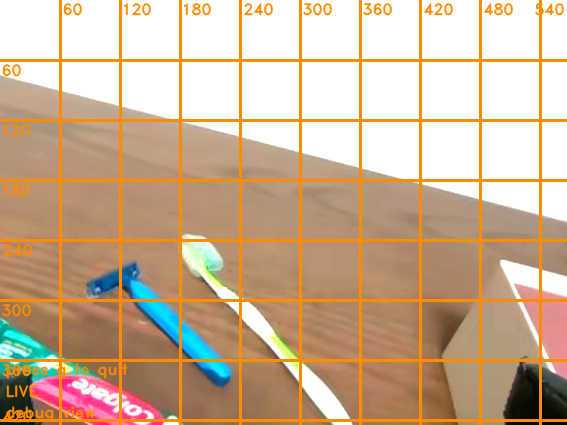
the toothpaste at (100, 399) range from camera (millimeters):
250
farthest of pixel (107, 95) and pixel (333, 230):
pixel (107, 95)
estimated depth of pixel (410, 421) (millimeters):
316
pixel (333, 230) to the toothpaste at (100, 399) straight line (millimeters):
292
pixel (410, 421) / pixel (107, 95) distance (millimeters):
506
